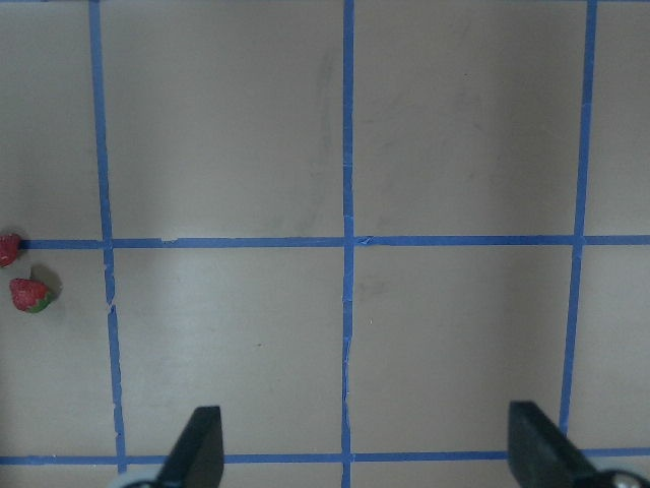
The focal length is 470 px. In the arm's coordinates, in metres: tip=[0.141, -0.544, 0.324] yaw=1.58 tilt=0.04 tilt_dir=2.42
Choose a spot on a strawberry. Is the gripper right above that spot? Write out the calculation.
Strawberry: pixel (30, 295)
Spot straight below the gripper: (334, 278)
Gap right in the image ≈ -0.292 m
Gap up in the image ≈ -0.003 m
Image right, in the arm's axes = (cos(yaw), sin(yaw)) = (cos(1.58), sin(1.58)) = (-0.009, 1.000)
Image up, in the arm's axes = (-sin(yaw), cos(yaw)) = (-1.000, -0.009)
Move = gap right × image right + gap up × image up = -0.292 × (-0.009, 1.000) + (-0.003) × (-1.000, -0.009) = (0.006, -0.292) m
New position = tip + move = (0.141, -0.544) + (0.006, -0.292) = (0.147, -0.836) m
Length of the move = √(0.006² + (-0.292)²) = 0.292 m
Lined up (within 0.02 m)? 0.292 ≥ 0.02, so no
